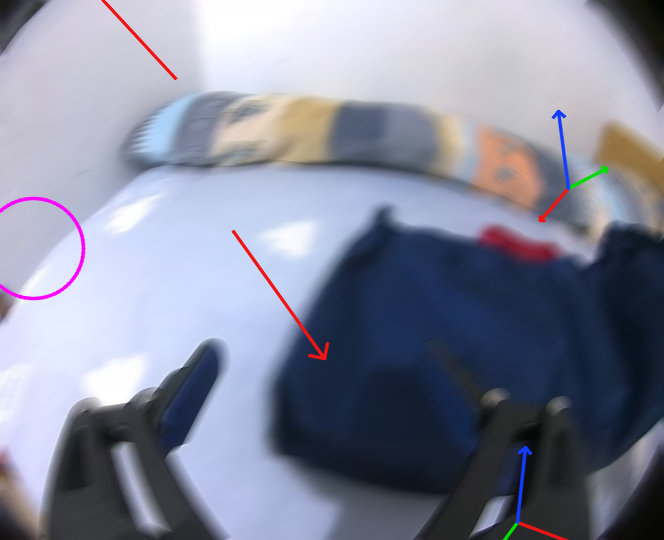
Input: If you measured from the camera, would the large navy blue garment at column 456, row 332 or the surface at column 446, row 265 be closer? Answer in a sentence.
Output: It looks like the large navy blue garment at column 456, row 332 is nearer.
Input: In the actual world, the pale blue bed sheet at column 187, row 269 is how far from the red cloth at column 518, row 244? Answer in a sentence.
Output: It comes to 47.1 cm.
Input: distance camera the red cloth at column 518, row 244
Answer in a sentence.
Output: The depth is 30.5 cm.
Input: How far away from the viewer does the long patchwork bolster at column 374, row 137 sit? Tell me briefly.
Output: About 42.7 cm from the camera.
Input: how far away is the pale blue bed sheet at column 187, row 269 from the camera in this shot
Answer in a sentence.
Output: The camera is 28.8 cm from the pale blue bed sheet at column 187, row 269.
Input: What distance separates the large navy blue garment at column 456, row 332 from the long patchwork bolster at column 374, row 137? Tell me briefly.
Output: Just about 37.8 cm.
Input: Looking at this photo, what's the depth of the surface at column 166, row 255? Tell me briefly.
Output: Depth: 30.9 cm.
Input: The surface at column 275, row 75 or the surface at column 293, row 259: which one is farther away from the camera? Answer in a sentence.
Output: I think the surface at column 275, row 75.
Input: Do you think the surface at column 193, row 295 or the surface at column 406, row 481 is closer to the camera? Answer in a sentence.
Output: It looks like the surface at column 406, row 481 is nearer.
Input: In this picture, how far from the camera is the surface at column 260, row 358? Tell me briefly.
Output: 20.7 cm, roughly.
